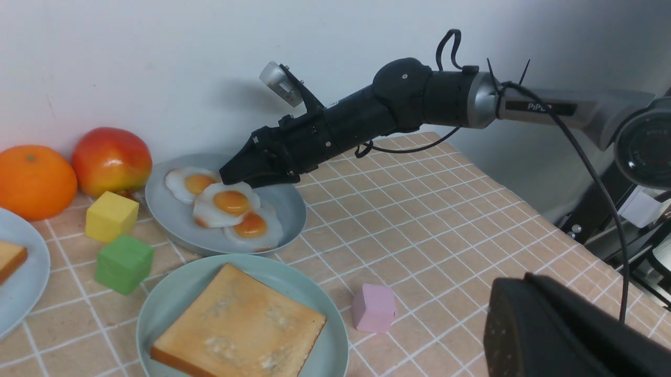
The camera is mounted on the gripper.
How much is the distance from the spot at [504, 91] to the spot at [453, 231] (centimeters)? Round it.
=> 30 centimeters
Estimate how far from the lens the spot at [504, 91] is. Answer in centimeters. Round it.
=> 46 centimeters
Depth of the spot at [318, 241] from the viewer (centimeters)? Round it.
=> 59 centimeters
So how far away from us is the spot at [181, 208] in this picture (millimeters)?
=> 544 millimeters
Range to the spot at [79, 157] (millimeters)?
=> 480 millimeters
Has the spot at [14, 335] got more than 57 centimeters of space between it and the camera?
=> no
